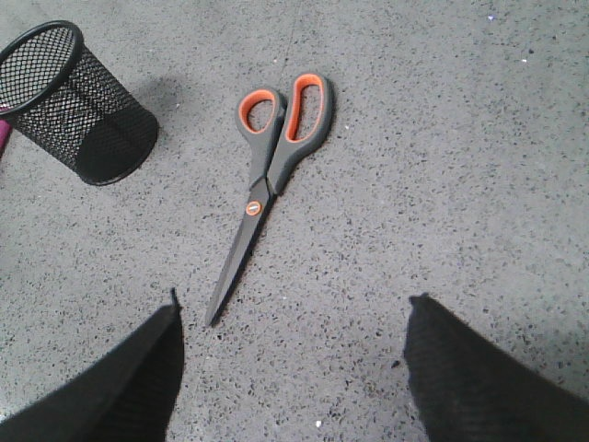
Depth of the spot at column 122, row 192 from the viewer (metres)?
I'd estimate 0.367m.
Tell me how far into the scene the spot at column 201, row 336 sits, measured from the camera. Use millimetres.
280mm.
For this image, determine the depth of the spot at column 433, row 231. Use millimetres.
Somewhere near 260mm.
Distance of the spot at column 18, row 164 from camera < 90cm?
Yes
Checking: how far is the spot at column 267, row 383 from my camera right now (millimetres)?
Around 251mm.
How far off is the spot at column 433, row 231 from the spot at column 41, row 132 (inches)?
It comes to 10.9in.
